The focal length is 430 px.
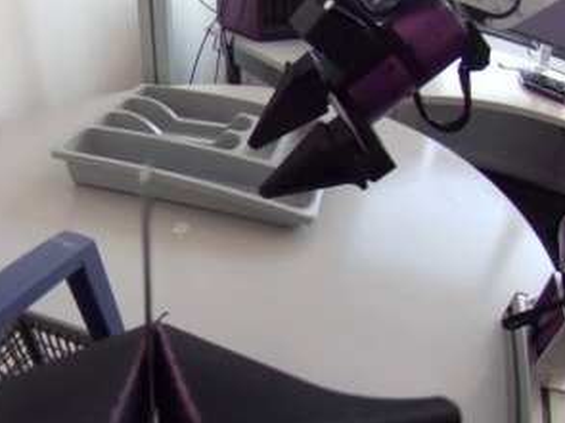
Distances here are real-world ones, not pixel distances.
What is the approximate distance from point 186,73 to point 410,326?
129.5 cm

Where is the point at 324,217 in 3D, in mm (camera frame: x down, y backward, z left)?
(7, -553, -54)

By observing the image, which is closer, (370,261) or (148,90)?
(370,261)

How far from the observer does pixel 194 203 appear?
0.533 metres

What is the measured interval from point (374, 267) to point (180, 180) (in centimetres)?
24.6

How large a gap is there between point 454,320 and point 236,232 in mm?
271

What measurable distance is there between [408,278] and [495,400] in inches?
6.78

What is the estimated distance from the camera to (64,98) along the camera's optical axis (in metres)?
0.927

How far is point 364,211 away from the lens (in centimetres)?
57.5

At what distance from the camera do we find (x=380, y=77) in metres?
0.299

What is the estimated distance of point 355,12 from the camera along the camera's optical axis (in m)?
0.284

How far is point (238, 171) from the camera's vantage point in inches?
22.59

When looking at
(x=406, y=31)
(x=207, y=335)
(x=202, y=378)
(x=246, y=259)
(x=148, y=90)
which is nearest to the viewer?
(x=202, y=378)

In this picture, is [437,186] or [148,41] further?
[148,41]

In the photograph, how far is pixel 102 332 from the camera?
19.4 centimetres

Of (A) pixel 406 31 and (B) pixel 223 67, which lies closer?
(A) pixel 406 31

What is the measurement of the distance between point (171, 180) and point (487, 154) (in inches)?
79.85

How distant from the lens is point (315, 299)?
43.5 cm

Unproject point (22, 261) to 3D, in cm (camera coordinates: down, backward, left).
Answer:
(1.9, -13.9, 9.5)

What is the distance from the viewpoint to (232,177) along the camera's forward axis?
1.903ft

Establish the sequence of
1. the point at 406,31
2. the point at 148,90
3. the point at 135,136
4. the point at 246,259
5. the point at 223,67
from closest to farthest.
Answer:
the point at 406,31 → the point at 246,259 → the point at 135,136 → the point at 148,90 → the point at 223,67

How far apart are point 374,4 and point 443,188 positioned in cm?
41.4

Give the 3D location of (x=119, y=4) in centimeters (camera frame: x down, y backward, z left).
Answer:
(-59.0, -106.0, 42.2)
